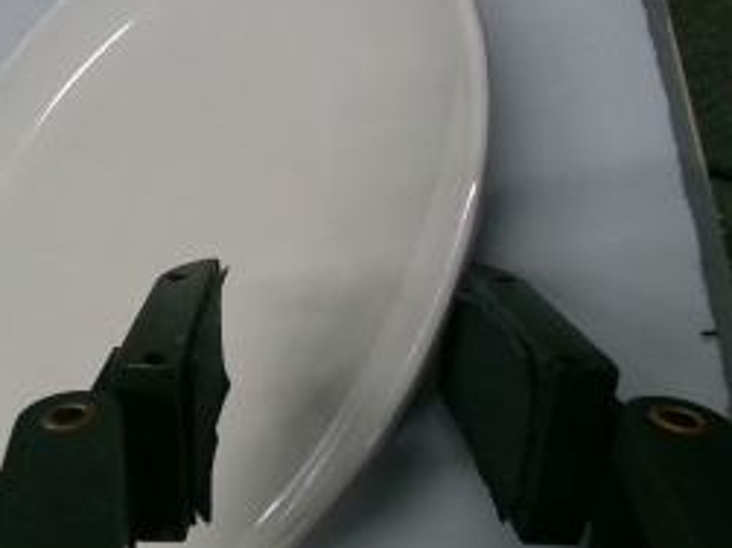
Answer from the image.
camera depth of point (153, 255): 0.163 meters
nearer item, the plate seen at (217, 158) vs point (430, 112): Point (430, 112)
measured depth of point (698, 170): 0.117 meters
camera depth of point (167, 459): 0.071 meters
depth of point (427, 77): 0.116 meters
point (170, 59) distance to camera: 0.182 meters
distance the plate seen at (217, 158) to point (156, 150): 0.025 meters
